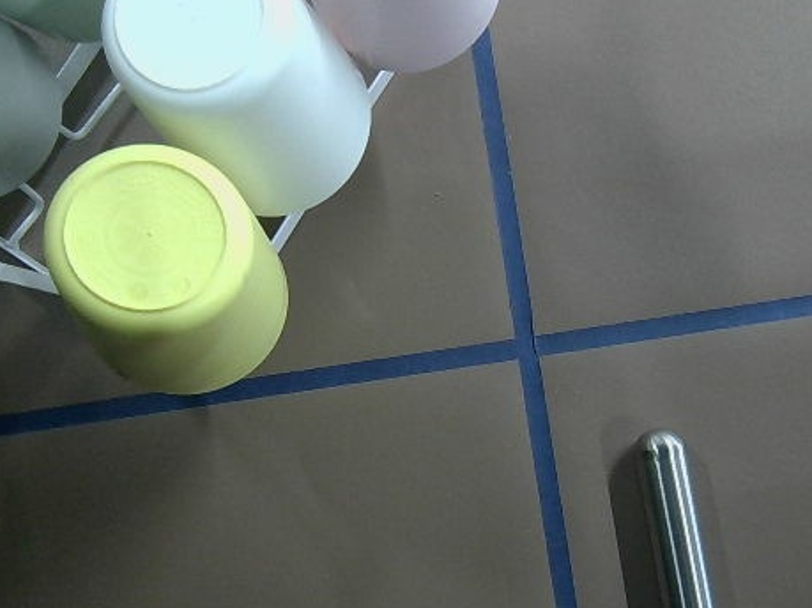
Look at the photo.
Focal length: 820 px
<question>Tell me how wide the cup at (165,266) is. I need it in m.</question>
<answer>Around 0.058 m</answer>
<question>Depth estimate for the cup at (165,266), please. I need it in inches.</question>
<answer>Around 9.2 in</answer>
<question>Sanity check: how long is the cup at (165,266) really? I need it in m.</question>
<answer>Around 0.087 m</answer>
